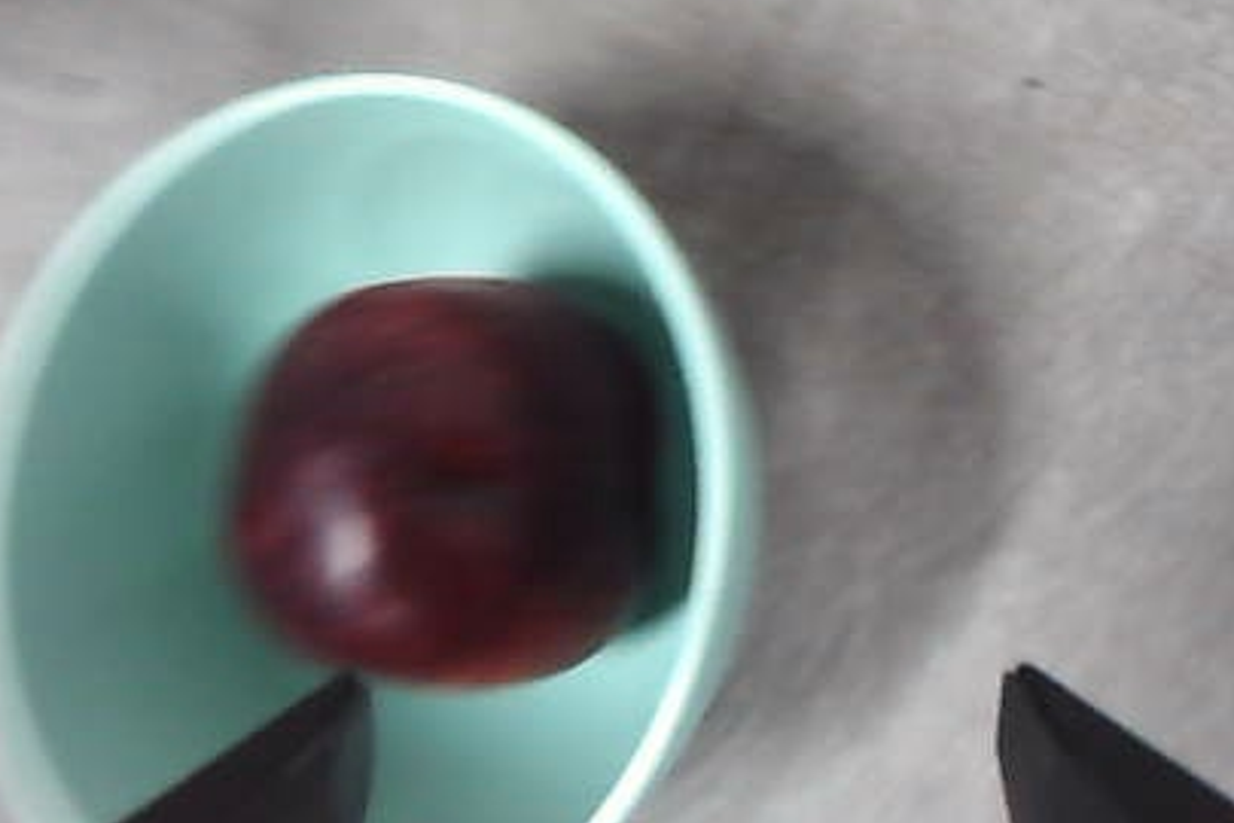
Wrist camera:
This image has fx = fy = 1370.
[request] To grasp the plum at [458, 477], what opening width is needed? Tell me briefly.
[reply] roughly 0.057 meters
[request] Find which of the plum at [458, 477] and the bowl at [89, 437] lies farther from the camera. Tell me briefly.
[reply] Looks like the bowl.
